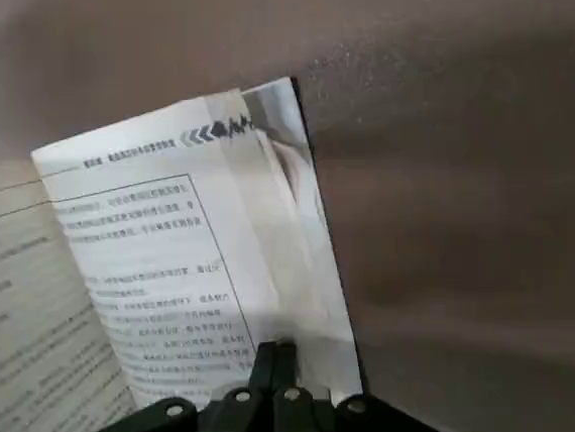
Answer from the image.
At what distance from the camera does pixel (x=545, y=396) appear? Use centimeters. Return JSON.

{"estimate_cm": 9.8}

So how far away from us is pixel (x=533, y=243) in this picture? Use centimeters. Return JSON.

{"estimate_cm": 8.8}

How far is pixel (x=555, y=406) from where the picture was taken? Use centimeters. Return JSON.

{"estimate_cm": 9.7}

Pixel (x=84, y=150) is how far from the camera? Use centimeters. Return JSON.

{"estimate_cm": 17.0}

I want to know how far pixel (x=199, y=104) is from the camera. Use centimeters. Return JSON.

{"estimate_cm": 13.5}

From this vantage point, how far off is pixel (x=407, y=36)? Use centimeters. Return JSON.

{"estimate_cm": 9.2}

